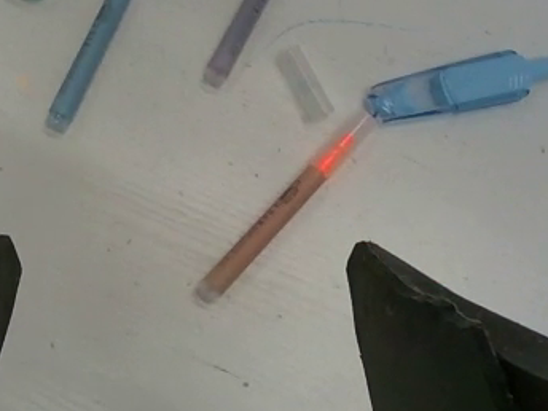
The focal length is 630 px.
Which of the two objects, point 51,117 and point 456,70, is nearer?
point 51,117

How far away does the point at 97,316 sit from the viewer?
0.923ft

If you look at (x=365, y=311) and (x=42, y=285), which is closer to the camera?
(x=365, y=311)

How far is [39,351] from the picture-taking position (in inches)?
10.79

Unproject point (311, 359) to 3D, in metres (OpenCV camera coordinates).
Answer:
(0.017, 0.071, 0.296)

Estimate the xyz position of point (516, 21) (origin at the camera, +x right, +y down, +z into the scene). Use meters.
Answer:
(0.130, -0.100, 0.348)

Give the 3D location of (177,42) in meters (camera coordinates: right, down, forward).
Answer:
(-0.049, -0.083, 0.312)

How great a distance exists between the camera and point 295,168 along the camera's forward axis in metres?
0.311

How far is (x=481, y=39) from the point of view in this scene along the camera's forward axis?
34.2cm

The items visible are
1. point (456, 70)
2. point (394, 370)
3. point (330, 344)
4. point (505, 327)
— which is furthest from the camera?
point (456, 70)

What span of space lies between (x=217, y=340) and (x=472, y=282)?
0.128 m

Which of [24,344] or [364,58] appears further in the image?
[364,58]

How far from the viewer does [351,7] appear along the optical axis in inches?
13.08

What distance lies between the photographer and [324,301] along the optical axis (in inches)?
11.88

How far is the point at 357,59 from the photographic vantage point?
32.7cm

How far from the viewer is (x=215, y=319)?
0.291 meters

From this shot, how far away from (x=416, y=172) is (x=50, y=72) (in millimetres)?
189

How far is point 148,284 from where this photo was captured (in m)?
0.288

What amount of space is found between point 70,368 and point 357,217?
153 millimetres

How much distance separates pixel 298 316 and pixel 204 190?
0.074m

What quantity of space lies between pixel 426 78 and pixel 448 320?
24.4 cm

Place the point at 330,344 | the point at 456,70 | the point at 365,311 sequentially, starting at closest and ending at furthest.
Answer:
the point at 365,311 < the point at 330,344 < the point at 456,70
